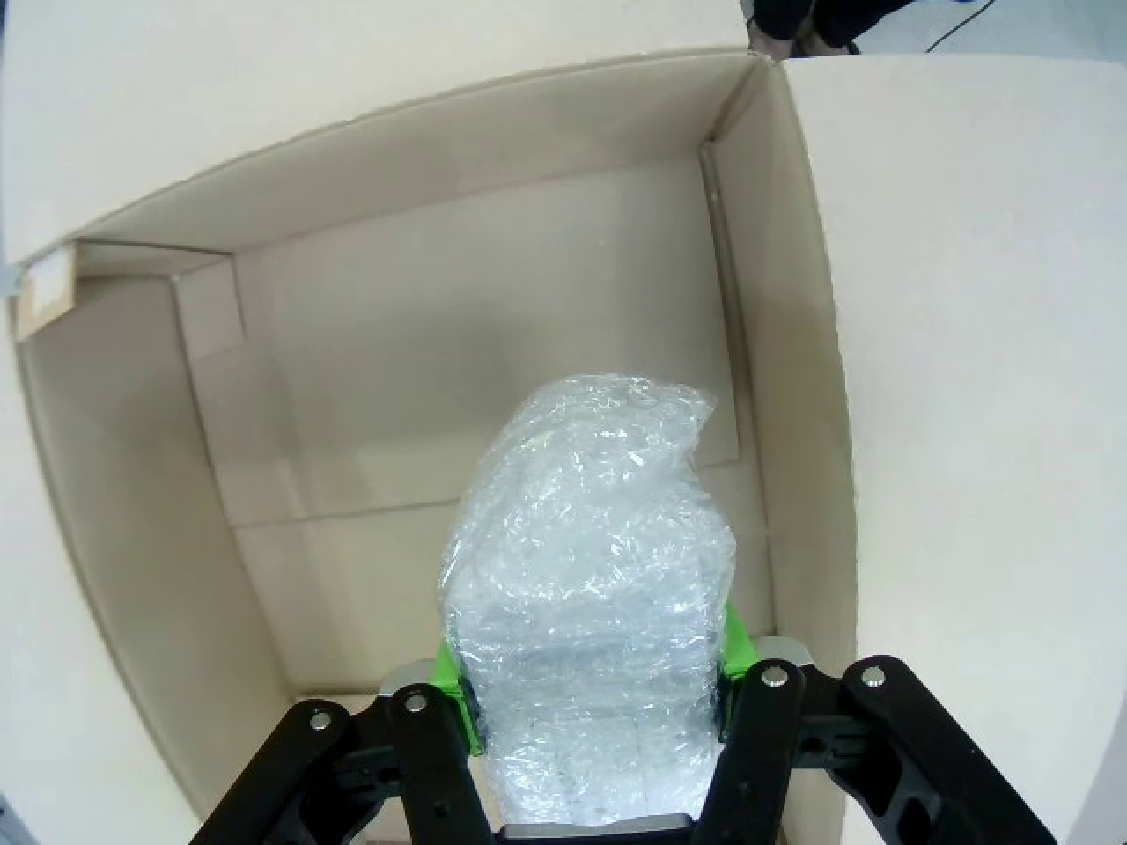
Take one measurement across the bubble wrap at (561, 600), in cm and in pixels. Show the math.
Real size ≈ 5.1 cm
Endpoints: (441, 600), (724, 600)
Size in pixels = 724 − 441 = 283 px
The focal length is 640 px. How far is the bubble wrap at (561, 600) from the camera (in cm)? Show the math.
Distance = focal length × real size / size in pixels = 640 × 5.1 / 283 = 11.5 cm
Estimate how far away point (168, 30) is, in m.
0.136
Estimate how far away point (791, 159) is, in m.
0.143
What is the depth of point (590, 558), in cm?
10.9
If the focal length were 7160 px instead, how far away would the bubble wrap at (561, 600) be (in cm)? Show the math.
Distance = focal length × real size / size in pixels = 7160 × 5.1 / 283 = 129.0 cm
